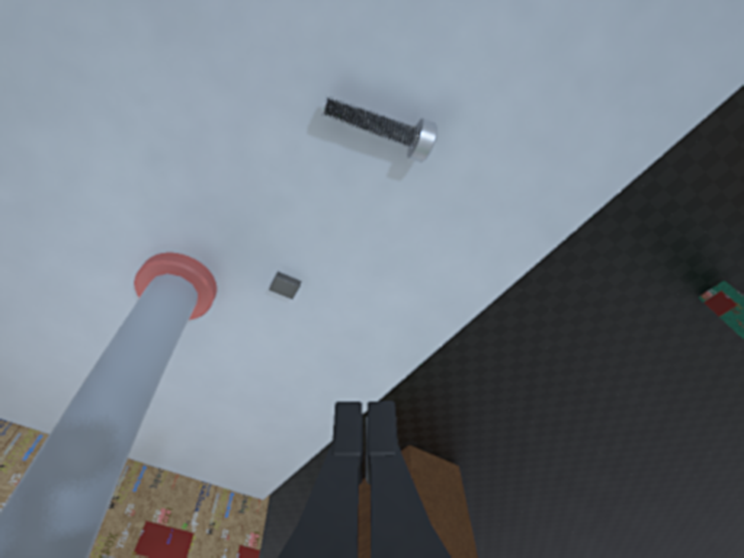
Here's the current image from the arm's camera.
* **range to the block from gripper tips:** 389mm
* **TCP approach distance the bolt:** 313mm
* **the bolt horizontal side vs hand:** right
